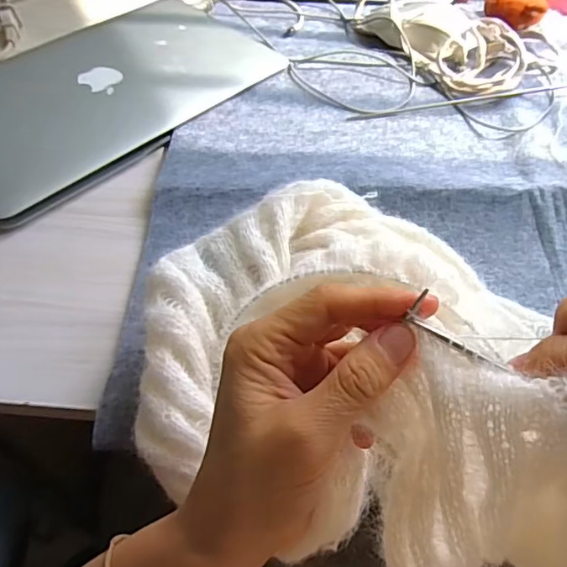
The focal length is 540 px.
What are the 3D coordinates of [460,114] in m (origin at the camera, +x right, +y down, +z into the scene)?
(0.168, -0.159, 0.489)

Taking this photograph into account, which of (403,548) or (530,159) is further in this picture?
(530,159)

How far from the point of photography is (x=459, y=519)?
19.7 centimetres

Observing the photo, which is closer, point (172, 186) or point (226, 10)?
point (172, 186)

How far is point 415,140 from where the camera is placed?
471 millimetres

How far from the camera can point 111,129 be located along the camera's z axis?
0.47 meters

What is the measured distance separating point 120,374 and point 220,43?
0.36m

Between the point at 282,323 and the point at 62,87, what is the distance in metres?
0.39

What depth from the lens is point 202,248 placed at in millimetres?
342

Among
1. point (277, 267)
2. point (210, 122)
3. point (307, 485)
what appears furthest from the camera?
point (210, 122)

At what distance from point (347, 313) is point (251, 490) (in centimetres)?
7.2

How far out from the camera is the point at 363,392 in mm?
187

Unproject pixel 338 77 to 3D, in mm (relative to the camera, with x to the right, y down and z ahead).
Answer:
(57, -203, 524)

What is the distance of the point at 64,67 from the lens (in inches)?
20.27

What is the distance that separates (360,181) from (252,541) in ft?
0.95

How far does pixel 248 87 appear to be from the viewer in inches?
20.06

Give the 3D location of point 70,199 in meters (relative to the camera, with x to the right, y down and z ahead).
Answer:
(-0.163, -0.066, 0.439)

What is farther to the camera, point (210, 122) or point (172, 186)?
point (210, 122)

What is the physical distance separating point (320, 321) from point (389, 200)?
0.756 ft

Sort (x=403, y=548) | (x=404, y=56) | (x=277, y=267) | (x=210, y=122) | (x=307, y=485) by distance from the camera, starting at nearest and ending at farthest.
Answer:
(x=307, y=485)
(x=403, y=548)
(x=277, y=267)
(x=210, y=122)
(x=404, y=56)

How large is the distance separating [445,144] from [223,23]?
27.1 centimetres

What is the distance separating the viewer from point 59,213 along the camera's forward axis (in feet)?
1.41

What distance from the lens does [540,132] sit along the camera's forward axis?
1.525ft
